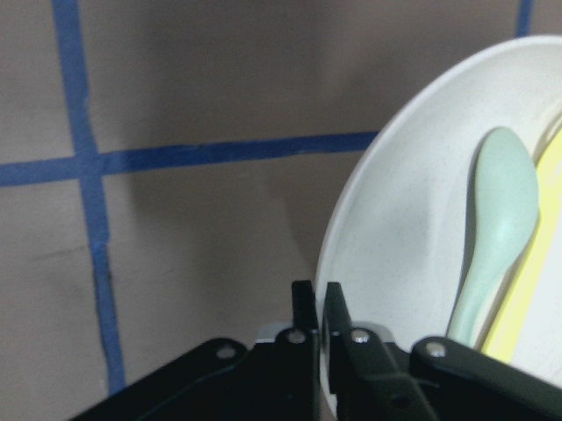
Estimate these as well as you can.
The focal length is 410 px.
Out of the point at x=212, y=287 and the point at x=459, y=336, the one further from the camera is the point at x=212, y=287.
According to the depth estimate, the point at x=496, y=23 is 9.6 inches from the camera.
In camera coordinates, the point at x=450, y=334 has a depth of 7.8 inches.
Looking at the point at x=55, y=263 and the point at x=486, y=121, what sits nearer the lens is the point at x=486, y=121.
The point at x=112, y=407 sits 3.4 inches from the camera.
